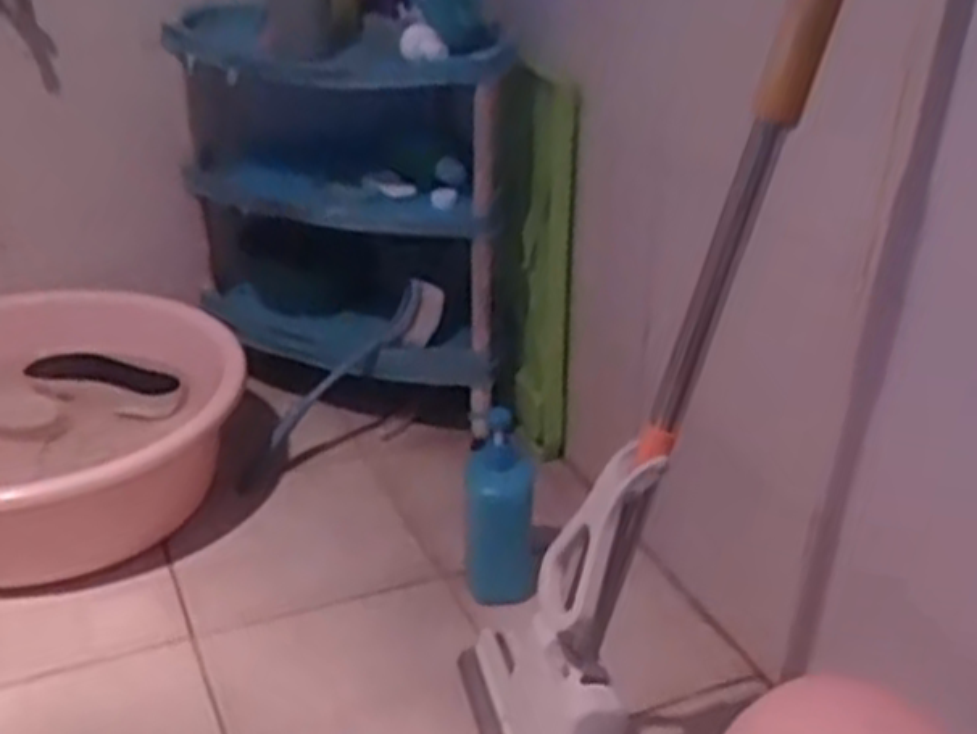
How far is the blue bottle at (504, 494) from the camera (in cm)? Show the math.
Edge pixels: (499, 406), (498, 605)
Actual span ≈ 23.5 cm
Span in pixels = √((499 − 498)² + (605 − 406)²) = 199 px
Focal length ≈ 1160 px
Depth = focal length × actual span ÷ span in pixels = 1160 × 23.5 ÷ 199 = 137.0 cm
